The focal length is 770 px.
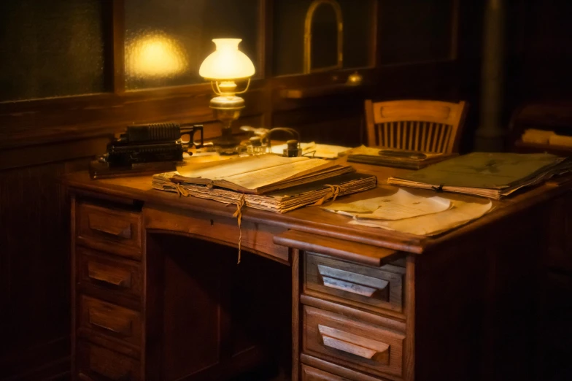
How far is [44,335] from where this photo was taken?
2855mm

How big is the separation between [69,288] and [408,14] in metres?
2.96

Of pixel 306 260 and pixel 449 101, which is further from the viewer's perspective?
pixel 449 101

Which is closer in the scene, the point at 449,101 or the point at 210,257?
the point at 210,257

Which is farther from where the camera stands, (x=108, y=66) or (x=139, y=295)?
(x=108, y=66)

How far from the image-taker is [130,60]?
9.97ft

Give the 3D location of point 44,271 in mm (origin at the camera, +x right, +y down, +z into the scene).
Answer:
(-883, 295, 2826)

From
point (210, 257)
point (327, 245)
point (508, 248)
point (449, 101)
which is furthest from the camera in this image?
point (449, 101)

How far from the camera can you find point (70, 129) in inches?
110

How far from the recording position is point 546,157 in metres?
2.60

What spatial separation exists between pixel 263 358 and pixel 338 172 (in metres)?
1.14

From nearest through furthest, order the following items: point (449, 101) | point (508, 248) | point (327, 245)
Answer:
1. point (327, 245)
2. point (508, 248)
3. point (449, 101)

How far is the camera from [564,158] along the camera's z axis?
103 inches

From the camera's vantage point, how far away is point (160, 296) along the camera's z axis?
2537 mm

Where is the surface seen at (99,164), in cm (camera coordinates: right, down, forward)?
(-63, -9, 260)

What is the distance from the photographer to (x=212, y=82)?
323 centimetres

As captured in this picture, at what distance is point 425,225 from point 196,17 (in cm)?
178

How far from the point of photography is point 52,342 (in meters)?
2.88

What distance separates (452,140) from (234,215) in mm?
1521

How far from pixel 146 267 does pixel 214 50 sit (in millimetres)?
1281

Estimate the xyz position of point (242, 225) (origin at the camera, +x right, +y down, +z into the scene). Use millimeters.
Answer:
(-123, 100, 2180)

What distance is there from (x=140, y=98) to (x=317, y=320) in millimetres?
1388

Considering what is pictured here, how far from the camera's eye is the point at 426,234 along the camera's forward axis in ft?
5.98
